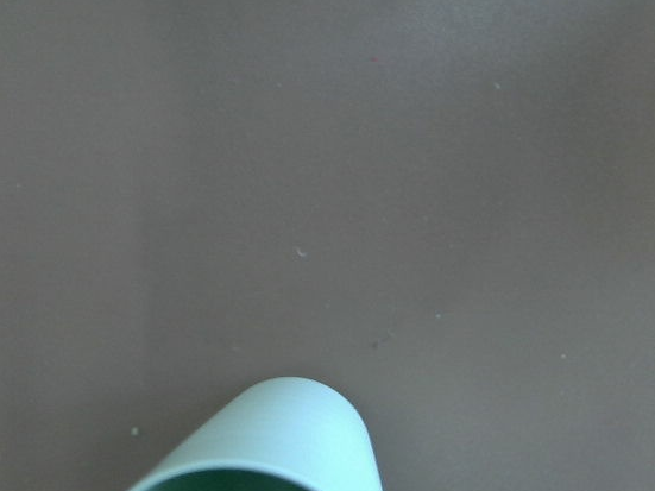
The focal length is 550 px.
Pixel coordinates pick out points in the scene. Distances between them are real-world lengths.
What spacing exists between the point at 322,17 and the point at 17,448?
7.97 inches

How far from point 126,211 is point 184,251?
27 mm

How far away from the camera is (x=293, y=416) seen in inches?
6.41

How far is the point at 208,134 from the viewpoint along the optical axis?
0.20m

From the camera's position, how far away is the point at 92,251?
21.1 cm

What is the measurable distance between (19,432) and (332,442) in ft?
0.45

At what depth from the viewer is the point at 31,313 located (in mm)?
214

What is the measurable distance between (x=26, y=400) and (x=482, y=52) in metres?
0.22

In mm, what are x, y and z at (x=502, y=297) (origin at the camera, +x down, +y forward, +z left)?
(19, 200, -64)

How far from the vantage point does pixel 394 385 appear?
205mm

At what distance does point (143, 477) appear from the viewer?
0.701ft

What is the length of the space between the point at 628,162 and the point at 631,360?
0.07 metres

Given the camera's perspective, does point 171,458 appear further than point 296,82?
No

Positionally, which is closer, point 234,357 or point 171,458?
point 171,458

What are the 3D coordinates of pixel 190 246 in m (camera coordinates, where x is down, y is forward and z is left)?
(0.000, 0.208, 0.051)

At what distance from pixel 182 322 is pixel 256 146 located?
7.2 centimetres

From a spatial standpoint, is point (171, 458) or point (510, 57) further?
point (510, 57)

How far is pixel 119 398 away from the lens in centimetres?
21.3

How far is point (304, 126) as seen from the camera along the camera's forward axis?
202mm

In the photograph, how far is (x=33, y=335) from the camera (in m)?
0.21

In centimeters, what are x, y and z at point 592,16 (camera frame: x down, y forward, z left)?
(-8.1, 19.3, -9.4)
